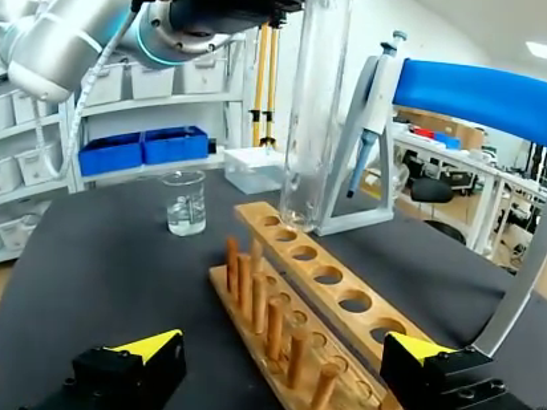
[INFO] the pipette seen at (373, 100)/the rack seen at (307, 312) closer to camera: rack
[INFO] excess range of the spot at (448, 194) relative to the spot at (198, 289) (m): 1.128
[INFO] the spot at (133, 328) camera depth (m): 0.227
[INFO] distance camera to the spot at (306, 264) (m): 0.195
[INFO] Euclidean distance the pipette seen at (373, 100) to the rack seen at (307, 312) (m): 0.247
